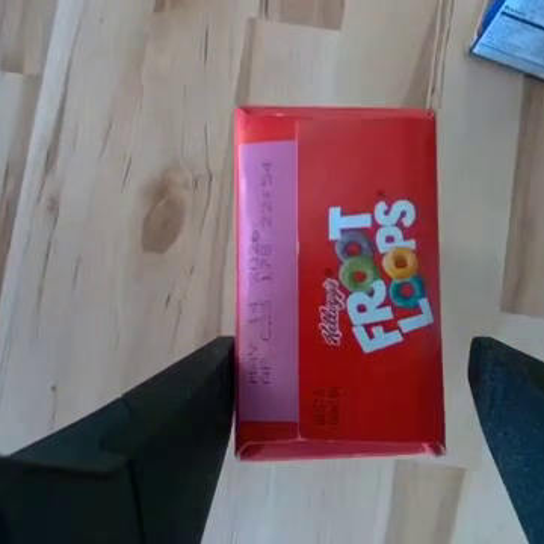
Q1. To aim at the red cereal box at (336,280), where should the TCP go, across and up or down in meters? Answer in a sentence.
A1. In the wrist camera view, aligning the jaws with the red cereal box at (336,280) takes a move of 0.006 metres left and 0.023 metres up.

